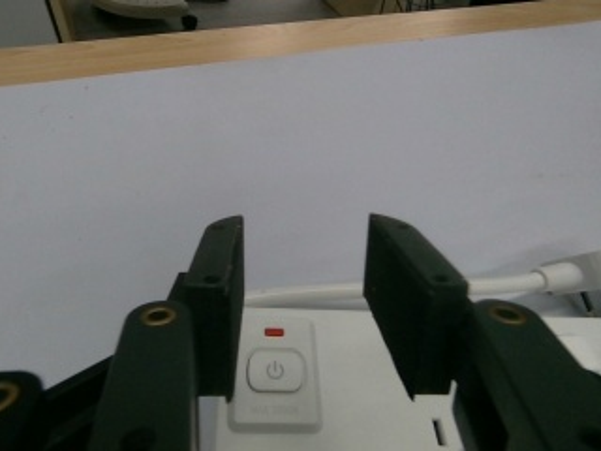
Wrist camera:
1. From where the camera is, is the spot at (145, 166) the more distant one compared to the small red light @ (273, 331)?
Yes
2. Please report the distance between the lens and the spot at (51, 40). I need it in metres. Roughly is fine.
1.08 m
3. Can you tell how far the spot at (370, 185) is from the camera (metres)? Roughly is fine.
0.24 m
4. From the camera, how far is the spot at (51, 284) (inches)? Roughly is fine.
7 in
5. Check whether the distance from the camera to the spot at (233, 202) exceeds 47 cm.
No
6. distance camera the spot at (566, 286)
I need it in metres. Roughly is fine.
0.19 m
